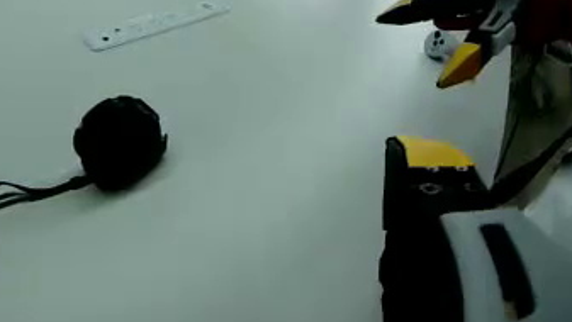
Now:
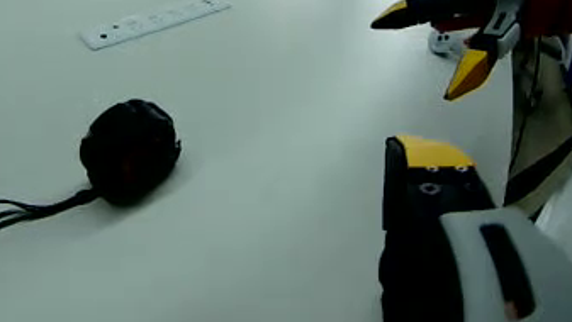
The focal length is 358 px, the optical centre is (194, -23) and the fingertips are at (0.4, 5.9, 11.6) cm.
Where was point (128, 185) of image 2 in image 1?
[118, 174]
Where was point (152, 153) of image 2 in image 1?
[140, 144]
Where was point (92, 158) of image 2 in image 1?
[84, 148]
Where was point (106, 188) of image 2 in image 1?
[97, 177]
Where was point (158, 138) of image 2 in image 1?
[146, 131]
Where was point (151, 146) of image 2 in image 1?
[139, 138]
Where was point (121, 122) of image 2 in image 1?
[110, 116]
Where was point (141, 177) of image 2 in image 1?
[130, 166]
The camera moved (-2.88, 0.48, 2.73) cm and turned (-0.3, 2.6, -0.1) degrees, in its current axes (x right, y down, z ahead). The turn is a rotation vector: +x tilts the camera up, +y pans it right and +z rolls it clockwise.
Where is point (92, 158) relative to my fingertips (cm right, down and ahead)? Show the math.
Same point in image 1: (84, 148)
Lens distortion: significant, but it mostly cancels in the depth
Without the rotation = (84, 148) rotated by (0.3, -2.6, 0.1) degrees = (66, 148)
Shift in x = 66 − 92 = -26 px
Pixels from centre = 66 − 194 = -128 px
Depth = (focal length × move right − pixels from centre × move ahead) ÷ shift = (358 × (-2.88) − (-128) × 2.73) ÷ (-26) = (-1031.04 − (-349.44)) ÷ (-26) = -681.6 ÷ (-26) = 26.2 cm
Right of the camera ≈ -8.5 cm
Down from the camera ≈ 15.1 cm
From the fingertips = (right, down, depth) − fingertips = (-8.5, 15.1, 26.2) − (0.4, 5.9, 11.6) = (-8.9, 9.2, 14.6) cm
Would the fingertips close on that exact spot? no
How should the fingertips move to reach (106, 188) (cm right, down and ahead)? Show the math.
Same point in image 1: (97, 177)
Lens distortion: significant, but it mostly cancels in the depth
Without the rotation = (97, 177) rotated by (0.3, -2.6, 0.1) degrees = (79, 177)
Shift in x = 79 − 106 = -27 px
Pixels from centre = 79 − 194 = -115 px
Depth = (focal length × move right − pixels from centre × move ahead) ÷ shift = (358 × (-2.88) − (-115) × 2.73) ÷ (-27) = (-1031.04 − (-313.95)) ÷ (-27) = -717.09 ÷ (-27) = 26.6 cm
Right of the camera ≈ -7.7 cm
Down from the camera ≈ 18.5 cm
From the fingertips = (right, down, depth) − fingertips = (-7.7, 18.5, 26.6) − (0.4, 5.9, 11.6) = (-8.1, 12.6, 15.0) cm
Would the fingertips close on that exact spot? no
